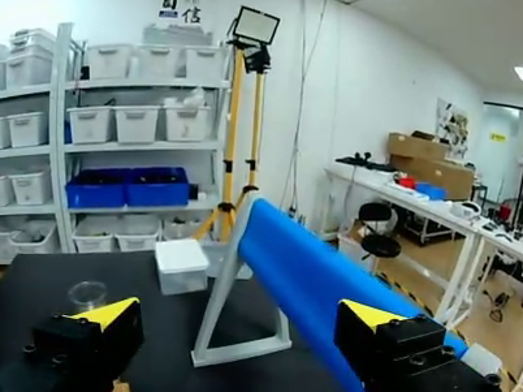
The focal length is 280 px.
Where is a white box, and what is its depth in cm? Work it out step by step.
Pixel: (181, 259)
Endpoints: (157, 270), (207, 261)
Apparent size = sqrt((207 - 157)**2 + (270 - 261)**2) = 51 px
Real size ~ 10.5 cm
Distance = focal length * real size / apparent size = 280 * 10.5 / 51 = 57.6 cm
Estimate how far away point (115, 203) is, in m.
1.651
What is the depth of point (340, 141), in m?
2.751
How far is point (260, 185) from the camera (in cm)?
260.2
